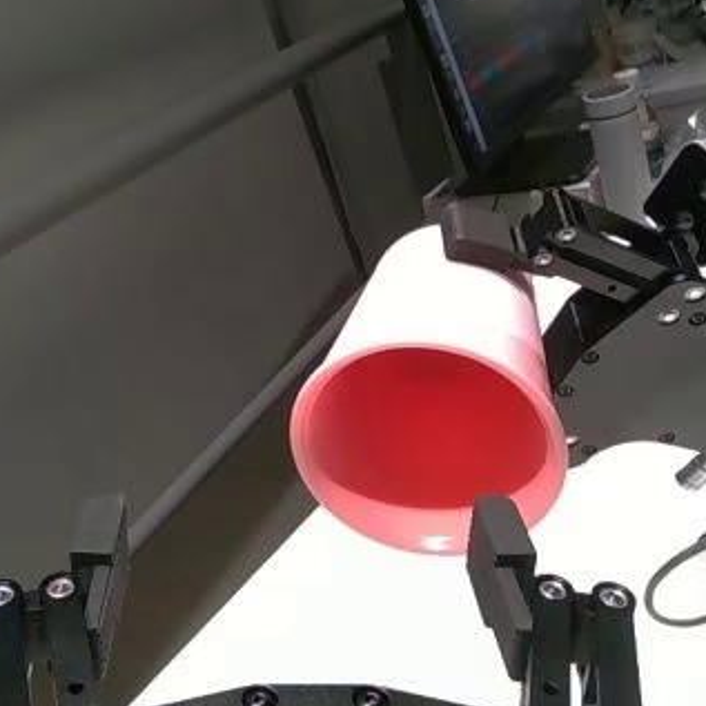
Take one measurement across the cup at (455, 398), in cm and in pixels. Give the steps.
True size: about 8.4 cm
Edges: (372, 534), (527, 282)
Size in the image = sqrt((527 - 372)^2 + (534 - 282)^2) = 296 px
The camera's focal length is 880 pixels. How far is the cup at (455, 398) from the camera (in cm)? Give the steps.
Distance = focal length * true size / size in the image = 880 * 8.4 / 296 = 25.0 cm
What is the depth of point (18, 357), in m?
1.000
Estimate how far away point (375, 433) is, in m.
0.258
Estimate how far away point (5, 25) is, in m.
1.035
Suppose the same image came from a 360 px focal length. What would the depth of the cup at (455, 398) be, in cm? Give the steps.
Distance = focal length * true size / size in the image = 360 * 8.4 / 296 = 10.2 cm
